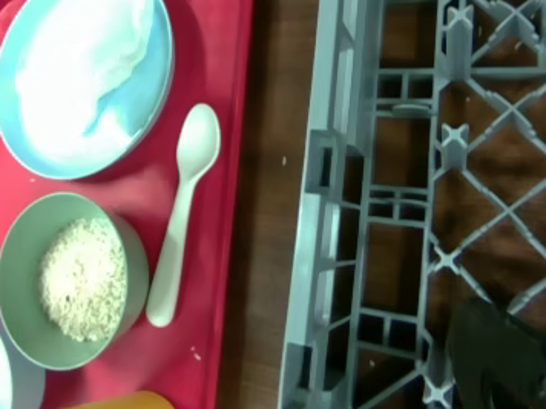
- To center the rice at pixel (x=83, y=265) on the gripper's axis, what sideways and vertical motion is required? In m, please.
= left by 0.099 and down by 0.173
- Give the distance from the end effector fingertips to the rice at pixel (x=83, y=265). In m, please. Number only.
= 0.303
